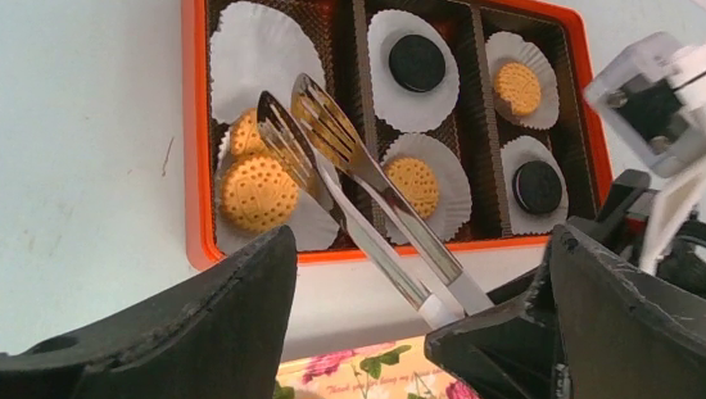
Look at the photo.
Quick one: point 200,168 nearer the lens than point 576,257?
Nope.
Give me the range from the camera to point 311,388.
~36.1 cm.
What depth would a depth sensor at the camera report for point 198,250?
~32.0 cm.
